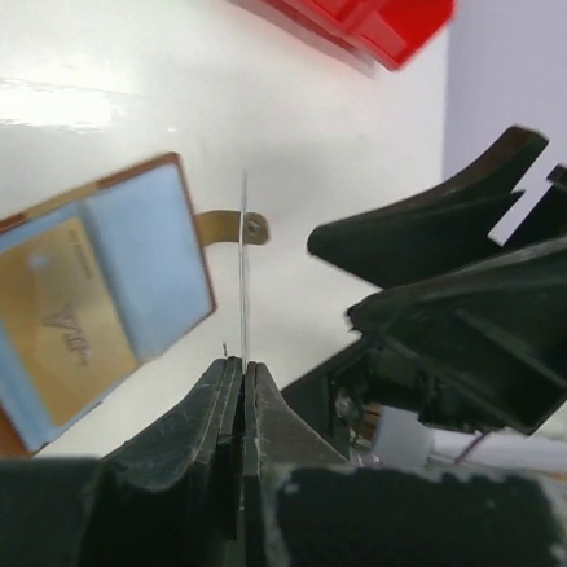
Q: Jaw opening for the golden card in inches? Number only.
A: 2.1
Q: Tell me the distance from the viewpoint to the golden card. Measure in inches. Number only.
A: 8.9
